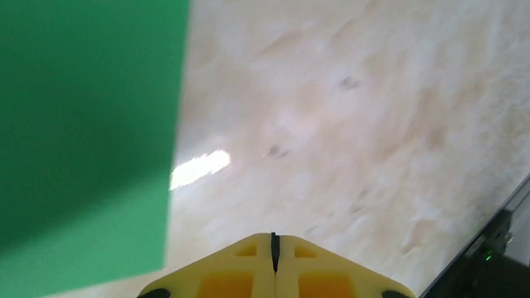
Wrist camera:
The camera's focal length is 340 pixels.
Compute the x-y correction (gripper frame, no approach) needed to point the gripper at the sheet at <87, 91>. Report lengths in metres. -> 0.054 to the left; 0.039 up
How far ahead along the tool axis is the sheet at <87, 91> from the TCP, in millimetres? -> 22
